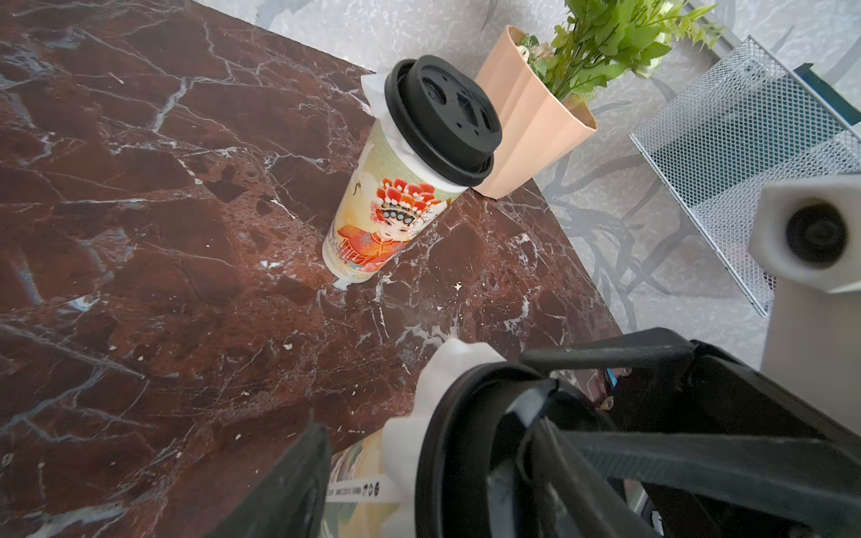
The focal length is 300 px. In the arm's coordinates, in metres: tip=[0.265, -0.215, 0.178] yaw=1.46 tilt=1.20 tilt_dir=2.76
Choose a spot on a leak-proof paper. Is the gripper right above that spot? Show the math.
Leak-proof paper: pixel (442, 372)
Spot straight below the gripper: (428, 438)
Error right in the picture ≈ 0.014 m
Error up in the picture ≈ 0.026 m
Picture right, in the arm's axes = (cos(yaw), sin(yaw)) = (cos(1.46), sin(1.46)) = (0.111, 0.994)
Picture up, in the arm's axes = (-sin(yaw), cos(yaw)) = (-0.994, 0.111)
Move = error right * picture right + error up * picture up = 0.014 * (0.111, 0.994) + 0.026 * (-0.994, 0.111) = (-0.024, 0.017) m
New position = tip + move = (0.265, -0.215) + (-0.024, 0.017) = (0.241, -0.198) m
Length of the move = sqrt((-0.024)^2 + 0.017^2) = 0.029 m
Lined up (within 0.02 m)? 0.029 >= 0.02, so no
